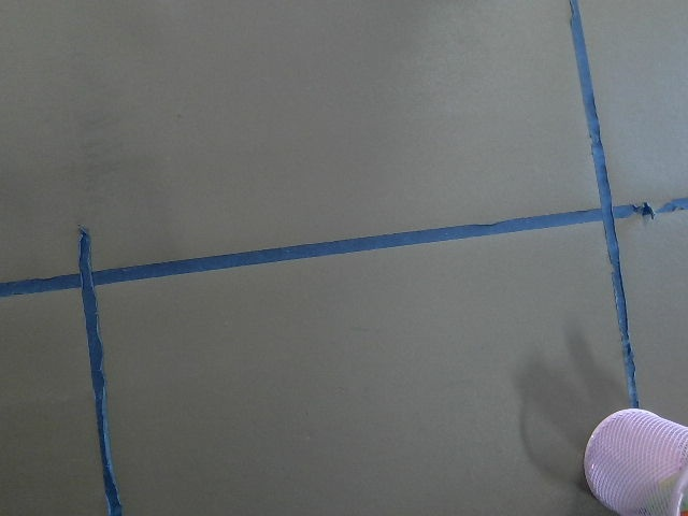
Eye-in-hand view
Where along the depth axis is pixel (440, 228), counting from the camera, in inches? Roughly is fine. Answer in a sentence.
Pixel (440, 228) has a depth from the camera of 15 in.
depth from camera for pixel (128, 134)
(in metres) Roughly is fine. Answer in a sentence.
From the viewpoint of this photo, pixel (128, 134) is 0.36 m away.
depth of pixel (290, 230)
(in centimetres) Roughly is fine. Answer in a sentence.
Relative to the camera, pixel (290, 230) sits at a depth of 37 cm.
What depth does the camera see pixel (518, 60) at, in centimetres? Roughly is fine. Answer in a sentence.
The range from the camera to pixel (518, 60) is 40 cm.
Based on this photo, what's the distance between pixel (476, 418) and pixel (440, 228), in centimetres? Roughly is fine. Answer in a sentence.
As the crow flies, pixel (476, 418) to pixel (440, 228) is 15 cm.
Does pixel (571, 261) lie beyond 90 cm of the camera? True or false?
false
